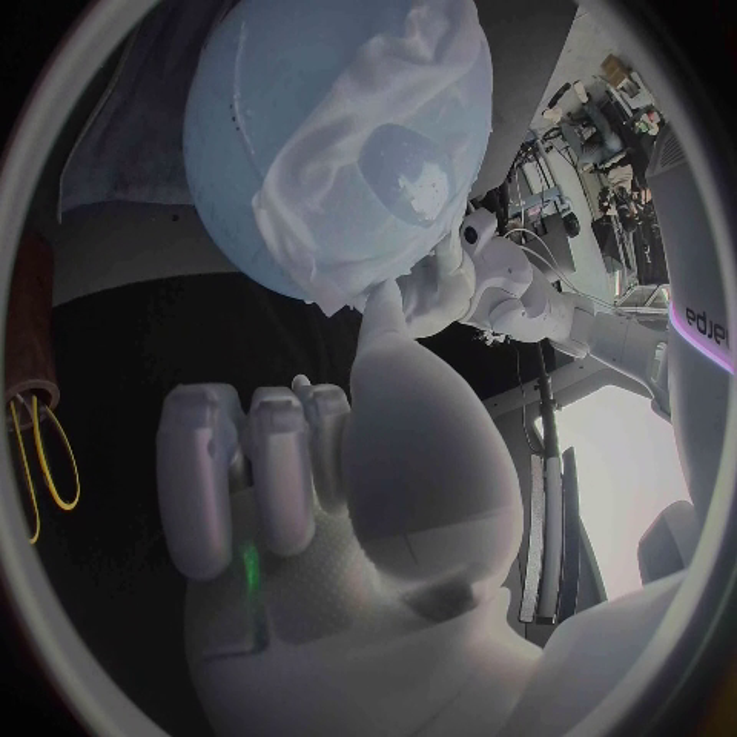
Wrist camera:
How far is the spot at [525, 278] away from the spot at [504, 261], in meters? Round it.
0.03
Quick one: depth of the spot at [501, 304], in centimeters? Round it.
23
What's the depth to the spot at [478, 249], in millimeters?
209
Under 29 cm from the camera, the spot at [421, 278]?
yep
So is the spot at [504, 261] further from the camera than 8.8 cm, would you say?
yep
